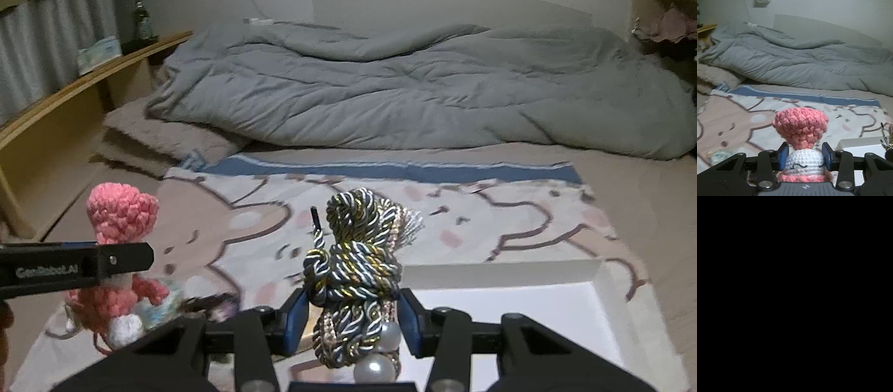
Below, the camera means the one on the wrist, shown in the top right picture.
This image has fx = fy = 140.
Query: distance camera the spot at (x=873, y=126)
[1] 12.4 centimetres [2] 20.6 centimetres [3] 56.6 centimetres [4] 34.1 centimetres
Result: [3]
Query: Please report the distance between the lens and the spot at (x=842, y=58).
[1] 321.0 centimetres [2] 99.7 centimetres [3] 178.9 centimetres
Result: [2]
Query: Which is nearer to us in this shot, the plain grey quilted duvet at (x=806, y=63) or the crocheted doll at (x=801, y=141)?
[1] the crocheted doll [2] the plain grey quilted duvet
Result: [1]
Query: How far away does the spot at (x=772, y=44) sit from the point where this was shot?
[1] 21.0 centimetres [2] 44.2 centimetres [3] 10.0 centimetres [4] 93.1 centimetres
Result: [4]
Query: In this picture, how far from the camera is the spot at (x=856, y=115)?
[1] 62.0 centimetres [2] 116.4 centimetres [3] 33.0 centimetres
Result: [1]
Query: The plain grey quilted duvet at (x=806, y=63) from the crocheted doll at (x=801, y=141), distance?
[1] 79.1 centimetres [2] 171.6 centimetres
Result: [1]
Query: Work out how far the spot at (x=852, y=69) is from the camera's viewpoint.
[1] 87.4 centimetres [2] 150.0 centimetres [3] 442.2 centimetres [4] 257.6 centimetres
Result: [1]
